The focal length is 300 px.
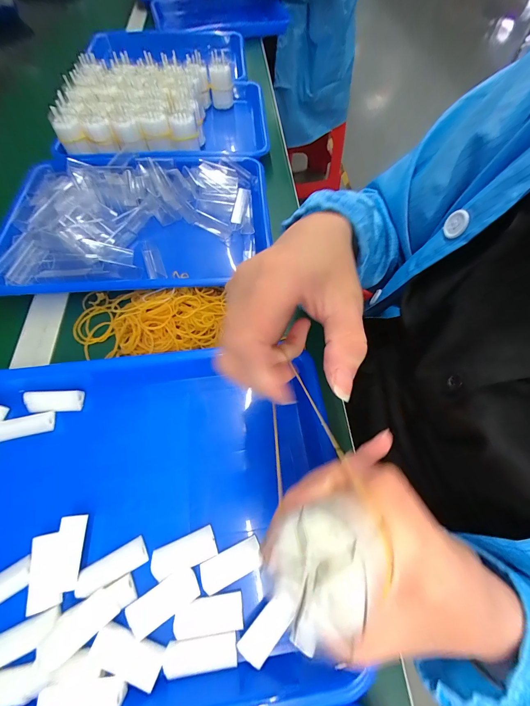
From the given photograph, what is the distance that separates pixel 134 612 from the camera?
0.20m

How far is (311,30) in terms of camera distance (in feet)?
2.94

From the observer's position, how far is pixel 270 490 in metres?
0.25

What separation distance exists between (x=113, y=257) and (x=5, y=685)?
1.207 feet

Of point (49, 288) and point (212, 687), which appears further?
point (49, 288)

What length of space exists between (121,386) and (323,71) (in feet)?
4.42

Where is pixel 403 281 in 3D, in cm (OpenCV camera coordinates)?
(12.8, -6.6, 27.3)

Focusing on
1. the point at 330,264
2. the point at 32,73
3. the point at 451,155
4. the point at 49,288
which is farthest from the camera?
the point at 32,73

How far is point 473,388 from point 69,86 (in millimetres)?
651

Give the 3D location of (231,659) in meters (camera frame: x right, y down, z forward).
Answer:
(-0.022, 0.203, 0.195)

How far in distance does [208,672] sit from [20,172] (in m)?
1.57

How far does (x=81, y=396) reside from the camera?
278mm

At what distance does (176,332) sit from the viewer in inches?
11.76

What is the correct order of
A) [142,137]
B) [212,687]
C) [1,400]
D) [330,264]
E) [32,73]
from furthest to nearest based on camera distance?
1. [32,73]
2. [142,137]
3. [1,400]
4. [212,687]
5. [330,264]

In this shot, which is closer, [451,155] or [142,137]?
[451,155]

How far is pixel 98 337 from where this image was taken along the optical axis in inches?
12.72

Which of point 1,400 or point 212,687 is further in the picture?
point 1,400

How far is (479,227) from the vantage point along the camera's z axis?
0.672 ft

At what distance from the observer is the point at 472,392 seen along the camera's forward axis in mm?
176

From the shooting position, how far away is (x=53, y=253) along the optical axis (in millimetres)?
352

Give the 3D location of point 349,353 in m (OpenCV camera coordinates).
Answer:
(0.039, 0.000, 0.136)

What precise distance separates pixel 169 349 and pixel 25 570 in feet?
0.64

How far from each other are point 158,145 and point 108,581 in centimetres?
52.1
